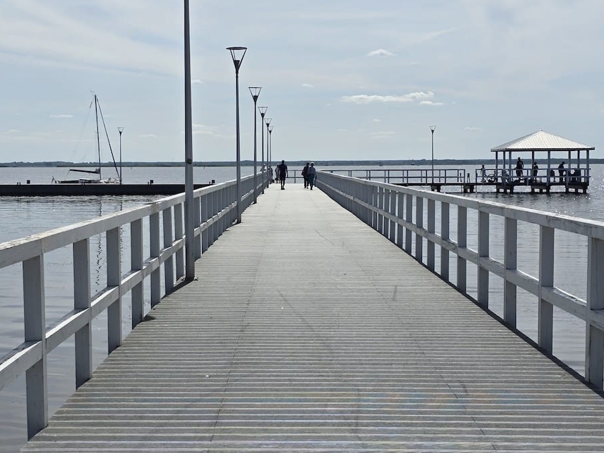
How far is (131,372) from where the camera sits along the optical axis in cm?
660

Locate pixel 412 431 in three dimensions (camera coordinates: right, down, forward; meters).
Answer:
(0.62, 1.16, 5.21)

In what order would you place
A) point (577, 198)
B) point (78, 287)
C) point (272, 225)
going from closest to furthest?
1. point (78, 287)
2. point (272, 225)
3. point (577, 198)

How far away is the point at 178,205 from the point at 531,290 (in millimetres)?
5761

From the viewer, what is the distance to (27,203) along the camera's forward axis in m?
67.7

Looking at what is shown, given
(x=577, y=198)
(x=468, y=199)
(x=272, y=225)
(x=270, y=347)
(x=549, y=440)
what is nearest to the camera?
(x=549, y=440)

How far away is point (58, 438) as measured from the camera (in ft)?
16.5

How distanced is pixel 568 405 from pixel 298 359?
209 centimetres

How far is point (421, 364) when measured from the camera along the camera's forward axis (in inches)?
271

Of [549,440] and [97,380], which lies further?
[97,380]

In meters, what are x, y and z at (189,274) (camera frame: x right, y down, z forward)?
(-1.44, 0.61, 11.69)

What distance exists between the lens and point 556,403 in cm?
585

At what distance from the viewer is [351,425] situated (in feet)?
17.4

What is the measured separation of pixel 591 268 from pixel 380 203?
44.5ft

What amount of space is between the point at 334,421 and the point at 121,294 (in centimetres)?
261

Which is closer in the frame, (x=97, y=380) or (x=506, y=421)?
(x=506, y=421)

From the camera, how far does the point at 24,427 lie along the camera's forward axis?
28.4ft

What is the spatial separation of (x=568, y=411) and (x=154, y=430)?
98.9 inches

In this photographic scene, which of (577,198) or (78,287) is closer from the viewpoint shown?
(78,287)

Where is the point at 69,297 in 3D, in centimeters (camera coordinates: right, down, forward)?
(-453, 139, 1773)

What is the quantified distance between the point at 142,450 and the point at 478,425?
6.34ft

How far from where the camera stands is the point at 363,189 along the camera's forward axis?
23.6m

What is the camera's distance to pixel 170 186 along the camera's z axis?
261 ft
